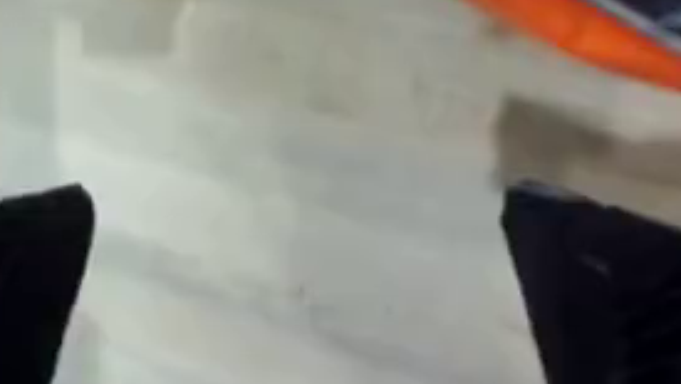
Input: Check whether the point at (x=127, y=189) lies at a greater depth than the point at (x=404, y=117). Write 1 for yes and 0 for no.
Output: 1
Input: Check whether the point at (x=412, y=130) lies at a greater depth than the point at (x=11, y=92). Write 1 for yes and 0 for no.
Output: 0
Input: Check whether the point at (x=548, y=125) lies at a greater depth than the point at (x=330, y=246). Write 1 for yes and 0 for no.
Output: 0
Input: Looking at this photo, what's the depth of the point at (x=167, y=28)?
Output: 47.2 centimeters
Input: Estimate the real-world distance between the point at (x=548, y=125) and the point at (x=412, y=130).
Output: 6.2 centimeters
